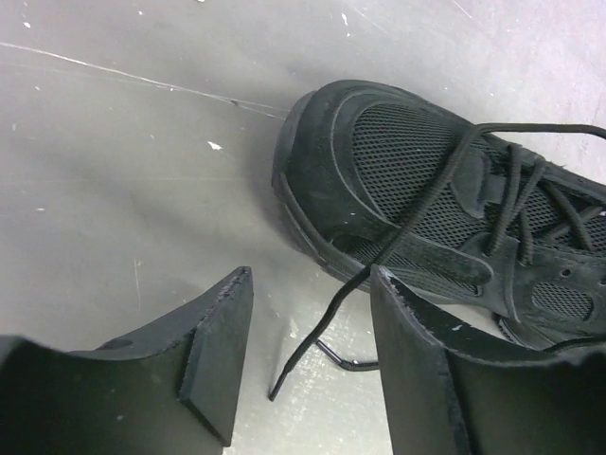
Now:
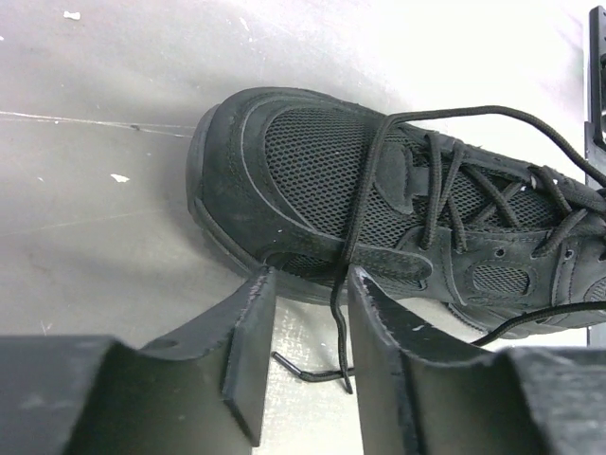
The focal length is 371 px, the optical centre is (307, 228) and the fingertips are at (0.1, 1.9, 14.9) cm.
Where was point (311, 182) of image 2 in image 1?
[389, 173]
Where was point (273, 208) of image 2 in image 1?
[350, 191]
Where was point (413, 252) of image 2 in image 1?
[476, 256]
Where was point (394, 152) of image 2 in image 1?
[474, 157]
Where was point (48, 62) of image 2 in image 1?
[173, 36]
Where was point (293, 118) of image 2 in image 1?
[382, 111]
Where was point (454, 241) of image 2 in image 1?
[520, 253]
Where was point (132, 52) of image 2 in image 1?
[241, 35]
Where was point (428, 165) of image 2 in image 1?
[505, 175]
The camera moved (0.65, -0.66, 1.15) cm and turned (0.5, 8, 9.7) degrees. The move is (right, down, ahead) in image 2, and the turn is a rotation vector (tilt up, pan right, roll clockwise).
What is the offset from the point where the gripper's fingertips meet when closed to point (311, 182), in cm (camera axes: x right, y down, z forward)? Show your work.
Same point in image 1: (389, 173)
Lens distortion: small, but the point shifts too little to triangulate reliably
Estimated depth ~ 13.3 cm
Right of the camera = (x - centre x) * depth / focal length = (311 - 307) * 13.3 / 371 = 0.1 cm
Down from the camera = (y - centre y) * depth / focal length = (182 - 228) * 13.3 / 371 = -1.6 cm
From the fingertips = (right, down, depth) - fingertips = (0.1, -1.6, 13.3) - (0.1, 1.9, 14.9) = (0.0, -3.5, -1.6) cm
Between the fingers? no
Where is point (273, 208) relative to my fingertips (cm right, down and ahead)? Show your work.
Same point in image 1: (350, 191)
Lens distortion: small
With the camera's turn undone = (350, 191) rotated by (-0.5, -8, -9.7) degrees = (292, 192)
Disparity in x = 292 - 273 = 19 px
Pixels from centre = 292 - 307 = -15 px
Depth = (focal length * move right - pixels from centre * move ahead) / disparity = (371 * 0.65 - (-15) * 1.15) / 19 = (241.15 - (-17.25)) / 19 = 258.4 / 19 = 13.6 cm
Right of the camera = (x - centre x) * depth / focal length = (273 - 307) * 13.6 / 371 = -1.2 cm
Down from the camera = (y - centre y) * depth / focal length = (208 - 228) * 13.6 / 371 = -0.7 cm
From the fingertips = (right, down, depth) - fingertips = (-1.2, -0.7, 13.6) - (0.1, 1.9, 14.9) = (-1.3, -2.6, -1.3) cm
Between the fingers? no
